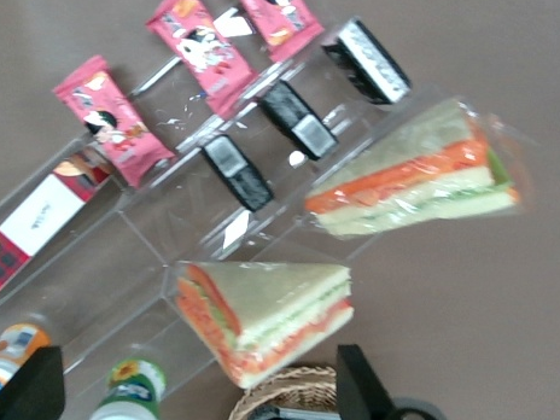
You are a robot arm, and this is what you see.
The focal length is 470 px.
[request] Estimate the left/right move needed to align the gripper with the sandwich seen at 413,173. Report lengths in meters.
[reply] Just about 0.130 m to the right.
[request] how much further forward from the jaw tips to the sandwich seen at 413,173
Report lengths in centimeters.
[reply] Around 16.6 cm forward.
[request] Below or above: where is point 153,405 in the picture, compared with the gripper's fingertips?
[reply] Point 153,405 appears below the gripper's fingertips in the picture.
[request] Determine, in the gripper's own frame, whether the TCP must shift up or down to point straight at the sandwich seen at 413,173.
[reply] Move up.
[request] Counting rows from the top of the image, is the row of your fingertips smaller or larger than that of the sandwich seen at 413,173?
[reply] The row number is larger for the fingertips.
